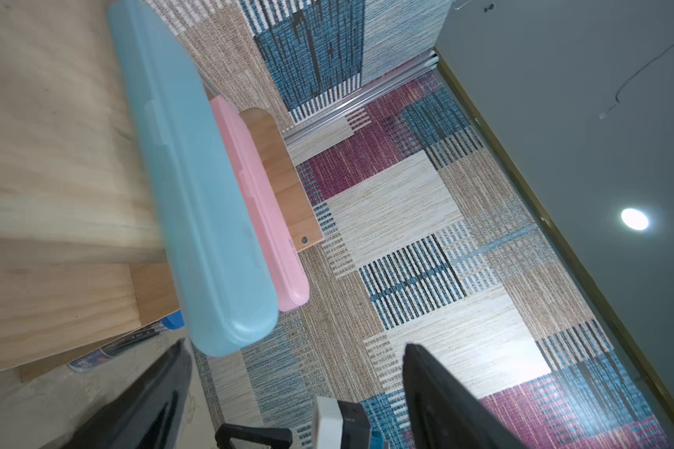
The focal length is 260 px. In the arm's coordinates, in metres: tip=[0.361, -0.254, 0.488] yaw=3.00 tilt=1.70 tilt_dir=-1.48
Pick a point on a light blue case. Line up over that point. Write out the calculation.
Light blue case: at (214, 253)
Spot straight below the gripper: (203, 406)
Gap right in the picture ~ -0.041 m, ignoring height (the point only appears right of the landing spot because of the viewpoint)
Gap up in the picture ~ 0.028 m
Picture right, in the arm's axes = (cos(yaw), sin(yaw)) = (cos(3.00), sin(3.00)) = (-0.990, 0.141)
Picture up, in the arm's axes = (-sin(yaw), cos(yaw)) = (-0.141, -0.990)
Move = gap right * picture right + gap up * picture up = -0.041 * (-0.990, 0.141) + 0.028 * (-0.141, -0.990) = (0.037, -0.034) m
Target = tip + move = (0.361, -0.254) + (0.037, -0.034) = (0.398, -0.288) m
Distance to move = sqrt(0.037**2 + (-0.034)**2) = 0.050 m
Already lined up (within 0.02 m)? 0.050 >= 0.02, so no
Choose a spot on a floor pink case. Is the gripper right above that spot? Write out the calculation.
Floor pink case: at (266, 216)
Spot straight below the gripper: (203, 406)
Gap right in the picture ~ -0.028 m, ignoring height (the point only appears right of the landing spot because of the viewpoint)
Gap up in the picture ~ 0.144 m
Picture right, in the arm's axes = (cos(yaw), sin(yaw)) = (cos(3.00), sin(3.00)) = (-0.990, 0.141)
Picture up, in the arm's axes = (-sin(yaw), cos(yaw)) = (-0.141, -0.990)
Move = gap right * picture right + gap up * picture up = -0.028 * (-0.990, 0.141) + 0.144 * (-0.141, -0.990) = (0.007, -0.147) m
Target = tip + move = (0.361, -0.254) + (0.007, -0.147) = (0.368, -0.401) m
Distance to move = sqrt(0.007**2 + (-0.147)**2) = 0.147 m
Lined up (within 0.02 m)? 0.147 >= 0.02, so no
